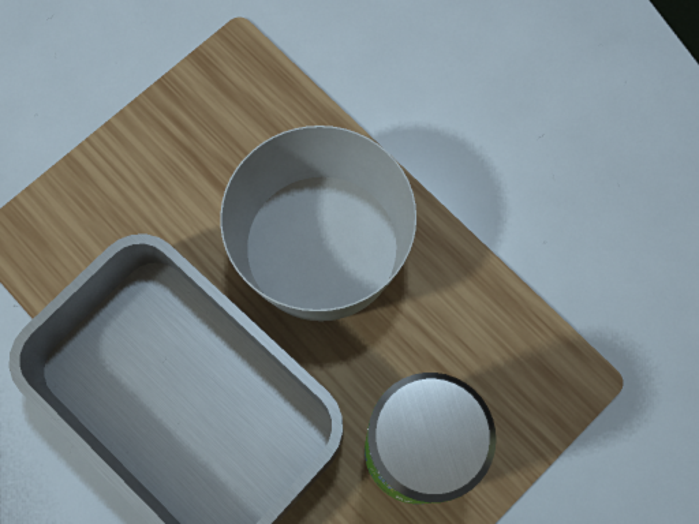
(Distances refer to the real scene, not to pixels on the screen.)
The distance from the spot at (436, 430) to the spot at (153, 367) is 8.4 inches.
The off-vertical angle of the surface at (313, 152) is 7 deg.
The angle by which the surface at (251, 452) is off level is 0 deg.
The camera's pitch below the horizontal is 74 deg.
